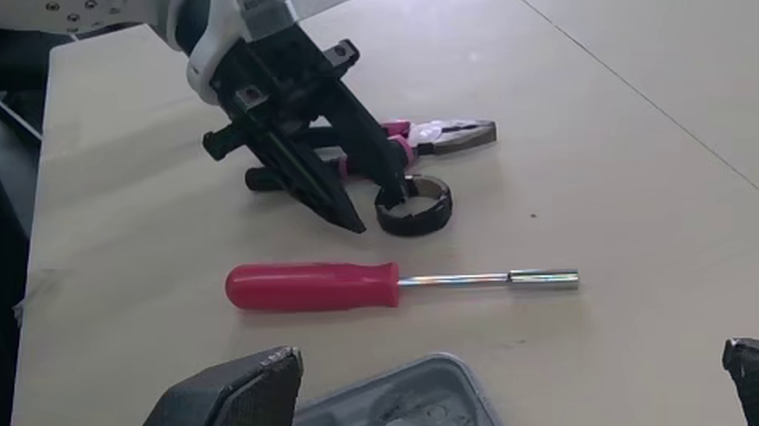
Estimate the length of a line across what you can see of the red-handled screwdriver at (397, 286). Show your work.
Actual span ~ 17.1 cm
Edge pixels: (226, 288), (577, 284)
Span in the image = sqrt((577 - 226)**2 + (288 - 284)**2) = 351 px
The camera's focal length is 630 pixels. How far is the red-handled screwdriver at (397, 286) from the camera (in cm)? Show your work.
Distance = focal length * actual span / span in the image = 630 * 17.1 / 351 = 30.7 cm
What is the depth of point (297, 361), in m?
0.102
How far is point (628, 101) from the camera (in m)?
0.411
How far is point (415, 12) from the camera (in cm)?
53.8
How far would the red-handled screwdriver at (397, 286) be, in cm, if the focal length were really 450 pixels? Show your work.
Distance = focal length * actual span / span in the image = 450 * 17.1 / 351 = 21.9 cm
